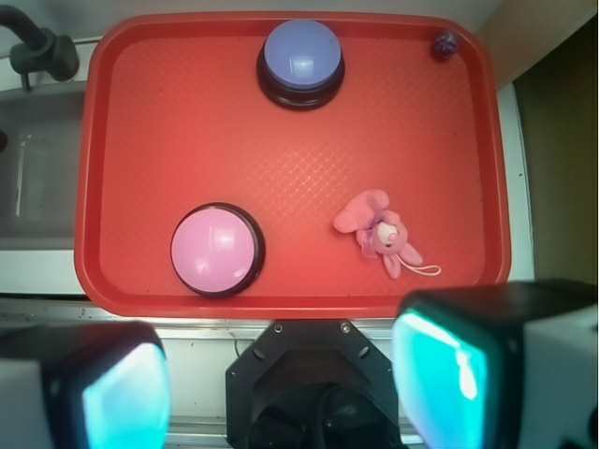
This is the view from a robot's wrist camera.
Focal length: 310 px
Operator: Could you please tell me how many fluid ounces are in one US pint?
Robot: 16 fluid ounces
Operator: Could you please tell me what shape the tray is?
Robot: It is a rectangle with rounded corners.
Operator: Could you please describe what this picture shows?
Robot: A red tray beside a sink holds two round push buttons, a pink plush bunny and a small dark purple ball-like object, with a gripper's glowing fingers at the bottom of the view.
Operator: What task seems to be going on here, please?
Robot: A gripper seems to be positioned to handle or press the items on the tray.
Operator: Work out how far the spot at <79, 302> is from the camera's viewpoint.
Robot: about 28.7 cm
